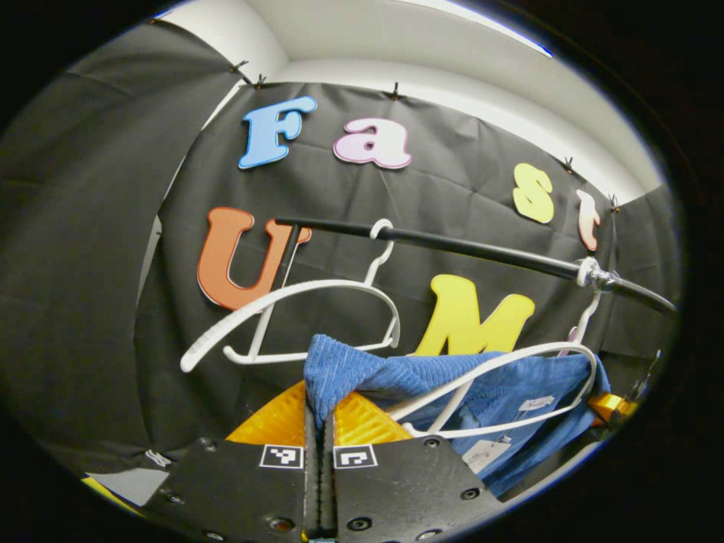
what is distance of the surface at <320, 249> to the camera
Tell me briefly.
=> Somewhere near 580 mm.
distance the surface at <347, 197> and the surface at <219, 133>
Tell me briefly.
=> Roughly 496 mm in a straight line.
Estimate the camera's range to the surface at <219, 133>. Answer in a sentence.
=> It's roughly 552 mm from the lens.
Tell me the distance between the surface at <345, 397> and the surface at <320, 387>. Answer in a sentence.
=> It comes to 16 mm.
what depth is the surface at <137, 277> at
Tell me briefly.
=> Close to 453 mm.
